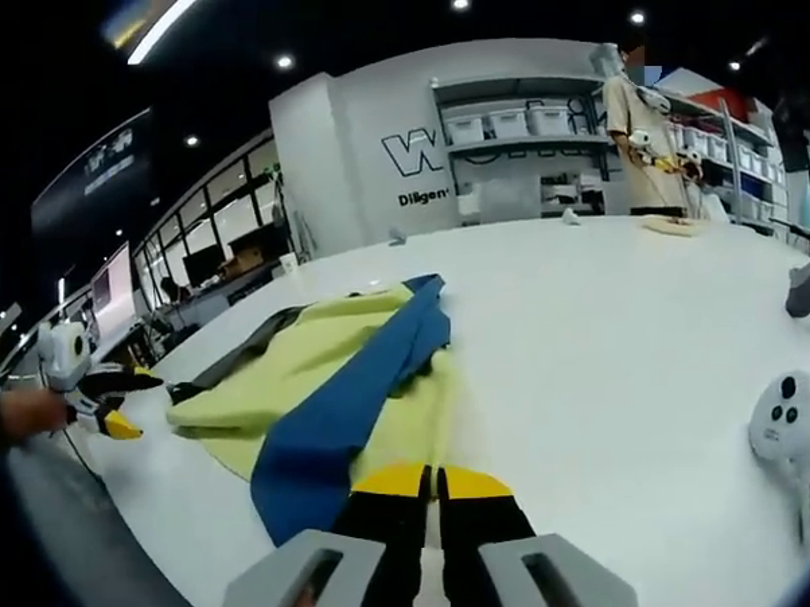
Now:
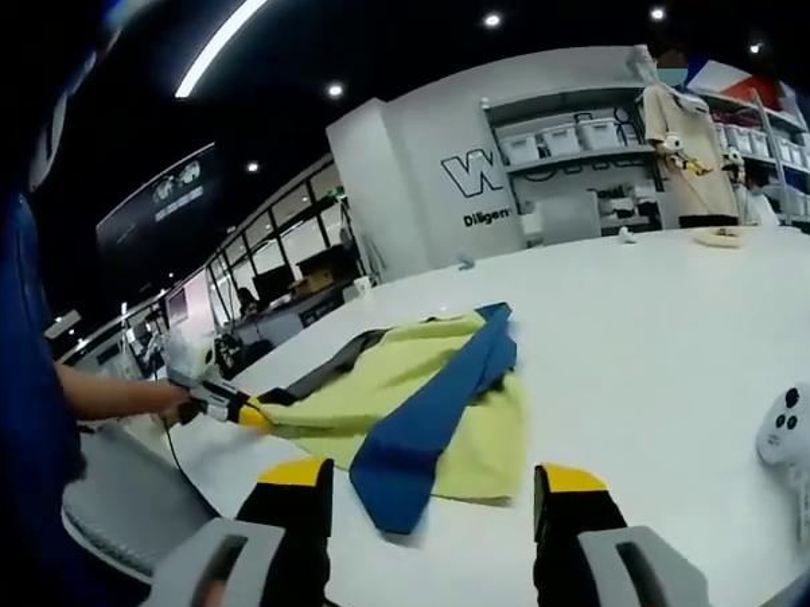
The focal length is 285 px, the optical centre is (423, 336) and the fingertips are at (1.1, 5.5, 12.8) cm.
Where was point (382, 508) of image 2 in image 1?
[282, 526]
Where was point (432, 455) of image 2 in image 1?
[344, 455]
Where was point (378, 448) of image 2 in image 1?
[280, 452]
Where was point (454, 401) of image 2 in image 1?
[373, 388]
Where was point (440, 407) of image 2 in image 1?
[356, 396]
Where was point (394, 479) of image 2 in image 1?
[298, 489]
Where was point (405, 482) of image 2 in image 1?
[311, 492]
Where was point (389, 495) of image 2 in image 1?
[291, 510]
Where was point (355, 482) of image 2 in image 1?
[254, 495]
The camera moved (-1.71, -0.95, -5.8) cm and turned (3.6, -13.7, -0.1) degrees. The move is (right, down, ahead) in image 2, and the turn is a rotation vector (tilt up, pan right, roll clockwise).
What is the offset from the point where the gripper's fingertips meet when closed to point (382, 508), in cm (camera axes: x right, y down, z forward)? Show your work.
Same point in image 1: (282, 526)
Lens distortion: too large to triangulate
Estimated depth ≈ 18.7 cm
Right of the camera ≈ -3.2 cm
Down from the camera ≈ 13.1 cm
Offset = (right, down, depth) - fingertips = (-3.2, 13.1, 18.7) - (1.1, 5.5, 12.8) = (-4.3, 7.6, 5.9) cm
Is that point where the fingertips would close? no
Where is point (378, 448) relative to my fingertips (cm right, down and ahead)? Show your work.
Same point in image 1: (280, 452)
Lens distortion: too large to triangulate
Estimated depth ≈ 23.4 cm
Right of the camera ≈ -4.0 cm
Down from the camera ≈ 9.9 cm
Offset = (right, down, depth) - fingertips = (-4.0, 9.9, 23.4) - (1.1, 5.5, 12.8) = (-5.1, 4.4, 10.6) cm
Is that point where the fingertips would close? no
